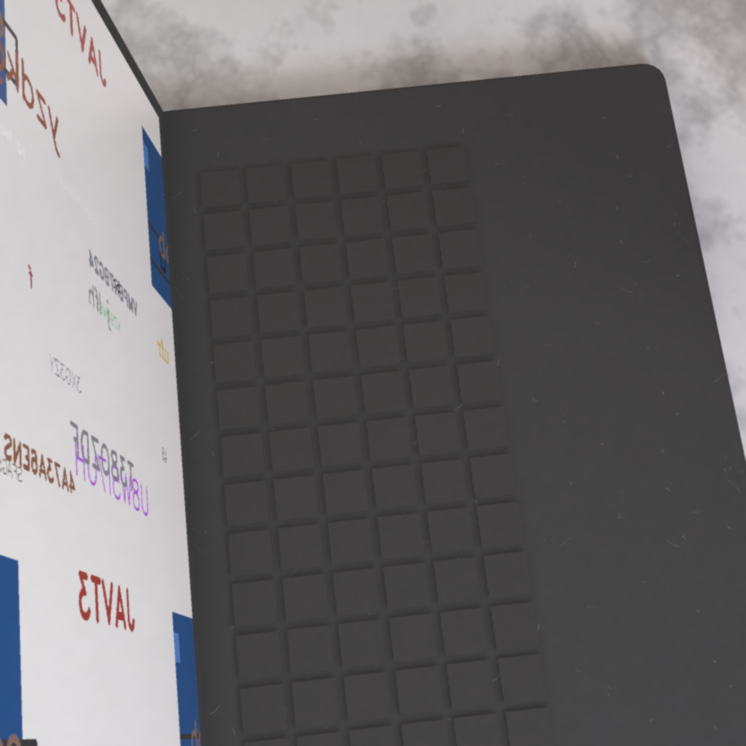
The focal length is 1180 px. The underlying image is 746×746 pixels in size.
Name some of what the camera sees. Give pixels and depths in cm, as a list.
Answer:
- laptop (357, 414): 46.3 cm

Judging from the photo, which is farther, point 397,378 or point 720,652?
point 397,378

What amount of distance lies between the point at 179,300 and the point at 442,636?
16.9cm

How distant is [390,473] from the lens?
0.46m

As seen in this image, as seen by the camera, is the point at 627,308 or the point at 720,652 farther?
the point at 627,308

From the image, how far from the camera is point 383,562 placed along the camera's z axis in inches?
17.58

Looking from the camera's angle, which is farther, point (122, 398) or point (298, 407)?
point (298, 407)

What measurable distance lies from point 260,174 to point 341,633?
7.50 inches

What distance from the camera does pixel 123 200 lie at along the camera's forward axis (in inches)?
16.46

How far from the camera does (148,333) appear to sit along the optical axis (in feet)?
1.40

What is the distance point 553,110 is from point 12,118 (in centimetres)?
25.9

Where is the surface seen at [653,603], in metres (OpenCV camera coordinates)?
(0.105, 0.086, 0.442)

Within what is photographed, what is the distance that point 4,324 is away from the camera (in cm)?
29.1

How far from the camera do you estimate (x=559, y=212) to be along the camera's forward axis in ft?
1.60

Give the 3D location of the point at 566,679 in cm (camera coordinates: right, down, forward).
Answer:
(7.1, 11.2, 43.4)

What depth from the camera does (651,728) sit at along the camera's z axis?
1.407 ft

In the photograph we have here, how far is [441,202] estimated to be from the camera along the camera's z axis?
489 millimetres

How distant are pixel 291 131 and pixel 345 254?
60 mm
